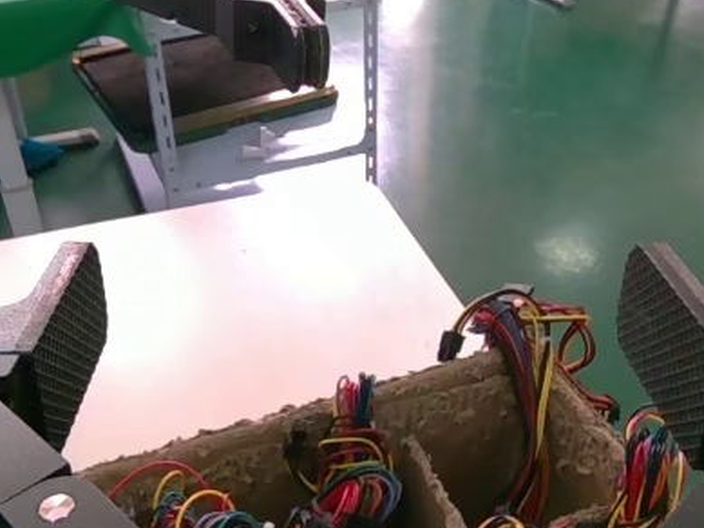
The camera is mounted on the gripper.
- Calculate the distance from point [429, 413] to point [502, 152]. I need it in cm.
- 236.9 cm
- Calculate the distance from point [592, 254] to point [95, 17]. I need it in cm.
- 151.1 cm
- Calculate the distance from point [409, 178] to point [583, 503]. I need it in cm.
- 221.6 cm
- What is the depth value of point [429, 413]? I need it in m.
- 0.480 m
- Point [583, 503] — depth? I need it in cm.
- 44.5 cm
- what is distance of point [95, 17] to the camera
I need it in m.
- 1.415 m
